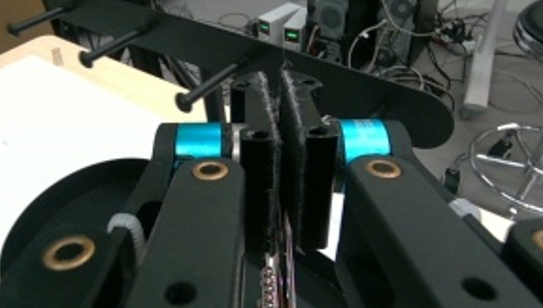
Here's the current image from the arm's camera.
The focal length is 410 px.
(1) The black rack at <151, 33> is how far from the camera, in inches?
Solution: 8.2 in
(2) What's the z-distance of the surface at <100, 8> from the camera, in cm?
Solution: 22.3 cm
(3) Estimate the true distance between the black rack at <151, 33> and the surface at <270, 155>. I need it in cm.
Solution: 15.1 cm
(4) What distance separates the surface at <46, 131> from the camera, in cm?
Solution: 44.5 cm
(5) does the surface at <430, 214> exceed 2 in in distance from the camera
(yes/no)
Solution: yes
